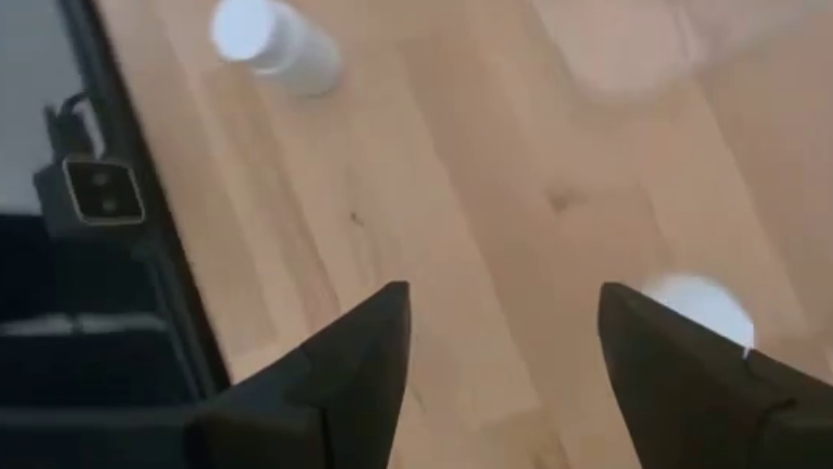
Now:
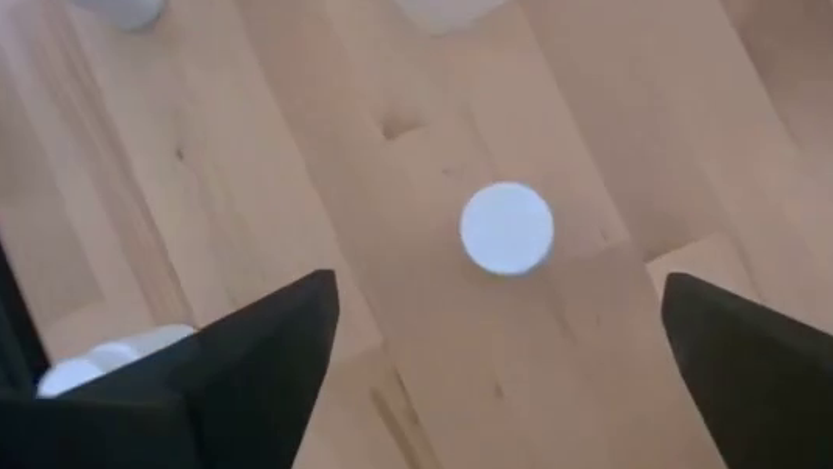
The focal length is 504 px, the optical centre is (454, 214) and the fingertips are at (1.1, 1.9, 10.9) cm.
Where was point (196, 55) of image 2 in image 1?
[371, 124]
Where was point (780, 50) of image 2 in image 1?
out of view
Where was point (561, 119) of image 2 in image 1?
[741, 203]
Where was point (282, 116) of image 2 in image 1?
[452, 186]
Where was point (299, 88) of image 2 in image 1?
[470, 159]
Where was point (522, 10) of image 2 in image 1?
[701, 88]
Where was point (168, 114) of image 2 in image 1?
[343, 178]
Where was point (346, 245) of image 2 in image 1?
[510, 314]
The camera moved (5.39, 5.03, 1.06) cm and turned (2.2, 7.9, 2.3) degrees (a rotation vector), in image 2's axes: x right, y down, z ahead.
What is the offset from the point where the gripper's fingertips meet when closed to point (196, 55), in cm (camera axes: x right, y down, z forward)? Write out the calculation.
Same point in image 1: (371, 124)
Lens distortion: small
Corrected for the turn = (371, 124) rotated by (-2.2, -7.9, -2.3) degrees = (295, 146)
Parallax in x = 295 - 196 = 99 px
Pixels from centre = 295 - 454 = -159 px
Depth = (focal length · move right - pixels from centre · move ahead) / parallax = (504 · 5.39 - (-159) · 1.06) / 99 = (2716.56 - (-168.54)) / 99 = 2885.1 / 99 = 29.1 cm
Right of the camera ≈ -15.0 cm
Down from the camera ≈ -9.3 cm
Offset = (right, down, depth) - fingertips = (-15.0, -9.3, 29.1) - (1.1, 1.9, 10.9) = (-16.1, -11.2, 18.2) cm
If I closed now, would that point be between the fingertips? no
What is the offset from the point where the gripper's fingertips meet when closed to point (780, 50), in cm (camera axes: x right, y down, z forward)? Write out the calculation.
Same point in image 1: out of view, so can't triangulate
Depth ≈ 25.6 cm
Right of the camera ≈ 16.8 cm
Down from the camera ≈ -8.4 cm
Offset = (right, down, depth) - fingertips = (16.8, -8.4, 25.6) - (1.1, 1.9, 10.9) = (15.7, -10.3, 14.7) cm
If I closed now, would that point be between the fingertips? no
